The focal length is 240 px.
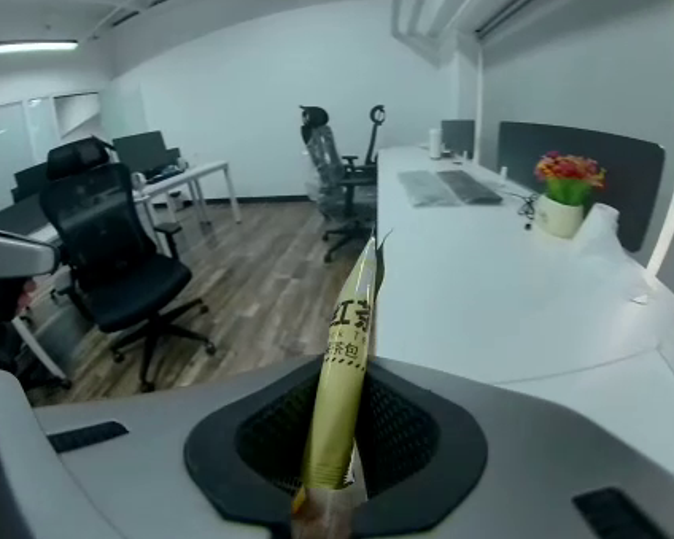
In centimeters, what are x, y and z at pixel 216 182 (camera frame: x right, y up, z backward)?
(-183.8, 129.1, -328.5)

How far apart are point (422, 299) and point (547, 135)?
735 mm

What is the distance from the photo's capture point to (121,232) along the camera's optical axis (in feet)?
3.464

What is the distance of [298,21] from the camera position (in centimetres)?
192.9

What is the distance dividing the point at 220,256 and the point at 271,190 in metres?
1.482

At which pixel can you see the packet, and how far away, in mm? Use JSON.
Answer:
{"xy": [345, 369], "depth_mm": 88}

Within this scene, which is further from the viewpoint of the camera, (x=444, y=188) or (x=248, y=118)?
(x=248, y=118)

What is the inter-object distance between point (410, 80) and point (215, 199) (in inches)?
127.09

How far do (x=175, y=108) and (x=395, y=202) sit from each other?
3829mm

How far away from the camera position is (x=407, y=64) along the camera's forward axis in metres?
2.058

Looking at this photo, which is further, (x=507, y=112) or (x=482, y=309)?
(x=507, y=112)

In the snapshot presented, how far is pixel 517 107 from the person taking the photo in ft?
3.500

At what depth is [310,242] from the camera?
219.7 cm

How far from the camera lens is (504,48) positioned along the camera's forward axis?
999 millimetres

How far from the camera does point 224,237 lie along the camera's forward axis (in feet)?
8.039

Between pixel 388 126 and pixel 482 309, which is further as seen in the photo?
pixel 388 126

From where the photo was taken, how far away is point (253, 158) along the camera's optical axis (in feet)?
9.699

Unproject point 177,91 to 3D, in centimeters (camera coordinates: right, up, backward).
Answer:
(-233.0, 247.1, -252.0)
